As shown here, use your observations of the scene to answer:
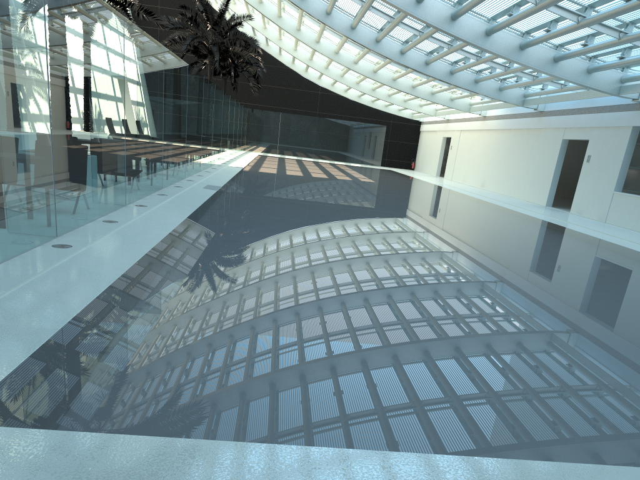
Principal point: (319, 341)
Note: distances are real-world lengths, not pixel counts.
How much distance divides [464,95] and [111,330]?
77.6ft

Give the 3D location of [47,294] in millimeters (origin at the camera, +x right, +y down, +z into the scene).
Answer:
(-2118, -364, 4240)

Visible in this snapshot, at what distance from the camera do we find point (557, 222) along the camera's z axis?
14.5 meters

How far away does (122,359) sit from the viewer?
332 cm

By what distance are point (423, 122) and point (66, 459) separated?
38952 millimetres

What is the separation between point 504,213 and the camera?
50.7ft

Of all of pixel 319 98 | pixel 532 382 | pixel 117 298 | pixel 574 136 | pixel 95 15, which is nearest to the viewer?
pixel 532 382

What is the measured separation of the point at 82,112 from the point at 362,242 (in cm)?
407

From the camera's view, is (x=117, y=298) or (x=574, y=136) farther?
(x=574, y=136)

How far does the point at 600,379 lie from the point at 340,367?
6.28 ft

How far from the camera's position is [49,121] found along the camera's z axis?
5.56 meters

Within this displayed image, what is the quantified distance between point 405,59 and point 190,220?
14.4m

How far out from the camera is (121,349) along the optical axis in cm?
345

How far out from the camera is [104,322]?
12.7 ft

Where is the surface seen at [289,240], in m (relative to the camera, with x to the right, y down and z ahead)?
(-0.43, -1.41, 7.65)

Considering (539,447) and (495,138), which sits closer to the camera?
(539,447)

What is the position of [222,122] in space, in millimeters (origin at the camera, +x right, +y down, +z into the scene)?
(-3839, -8579, 21385)

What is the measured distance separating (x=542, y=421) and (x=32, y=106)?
5.21 m

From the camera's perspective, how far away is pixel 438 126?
33368mm

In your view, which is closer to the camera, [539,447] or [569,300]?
[539,447]

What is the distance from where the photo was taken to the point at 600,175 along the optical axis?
16.2m

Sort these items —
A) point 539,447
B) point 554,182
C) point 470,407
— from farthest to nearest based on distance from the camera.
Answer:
point 554,182 > point 470,407 > point 539,447

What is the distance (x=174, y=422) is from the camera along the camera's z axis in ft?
8.82
